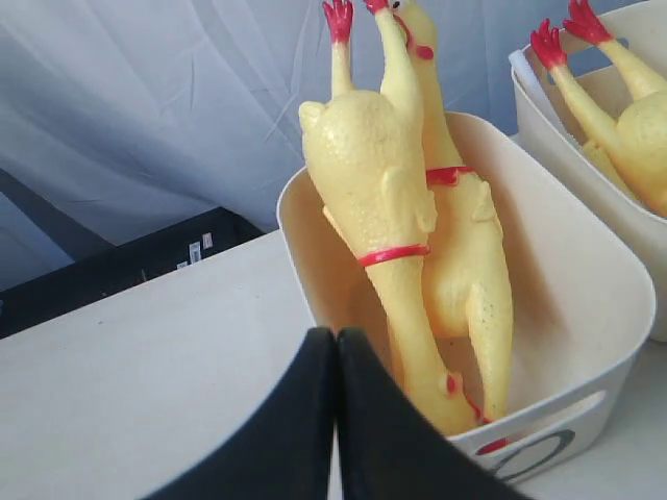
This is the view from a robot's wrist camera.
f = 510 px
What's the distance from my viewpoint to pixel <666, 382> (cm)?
36.9 centimeters

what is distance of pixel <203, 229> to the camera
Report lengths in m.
0.913 meters

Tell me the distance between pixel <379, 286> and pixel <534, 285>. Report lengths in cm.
13.1 centimeters

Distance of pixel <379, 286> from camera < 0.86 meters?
yes

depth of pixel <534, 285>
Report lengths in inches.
15.5 inches

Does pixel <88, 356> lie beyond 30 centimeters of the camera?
yes

